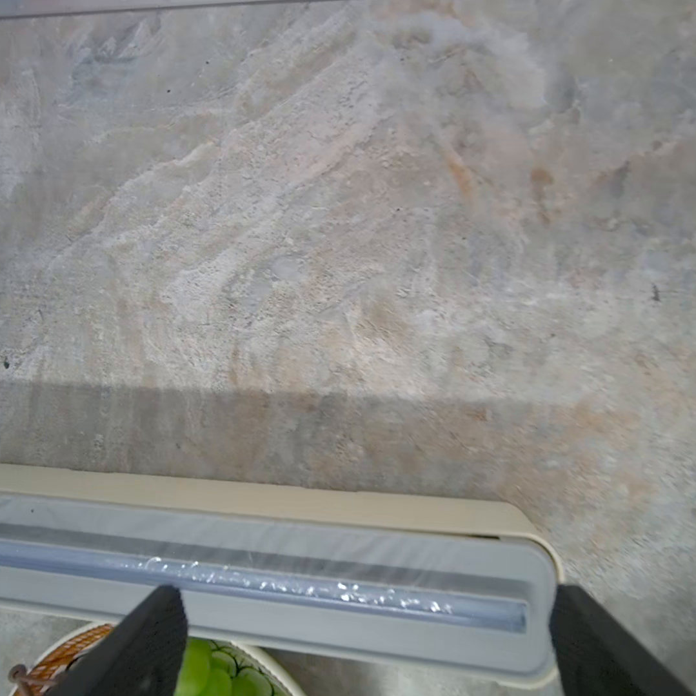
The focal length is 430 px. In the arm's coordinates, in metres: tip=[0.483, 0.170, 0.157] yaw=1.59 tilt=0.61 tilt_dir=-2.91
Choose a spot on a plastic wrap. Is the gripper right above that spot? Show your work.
Plastic wrap: pixel (293, 586)
Where the gripper would land: (418, 498)
Offset right in the image ~ -0.048 m
Offset up in the image ~ -0.025 m
Image right, in the arm's axes = (cos(yaw), sin(yaw)) = (cos(1.59), sin(1.59)) = (-0.019, 1.000)
Image up, in the arm's axes = (-sin(yaw), cos(yaw)) = (-1.000, -0.019)
Move = offset right * image right + offset up * image up = -0.048 * (-0.019, 1.000) + (-0.025) * (-1.000, -0.019) = (0.026, -0.048) m
New position = tip + move = (0.483, 0.170) + (0.026, -0.048) = (0.509, 0.122) m
Distance to move = sqrt(0.026**2 + (-0.048)**2) = 0.055 m
Lined up (within 0.02 m)? 0.055 >= 0.02, so no
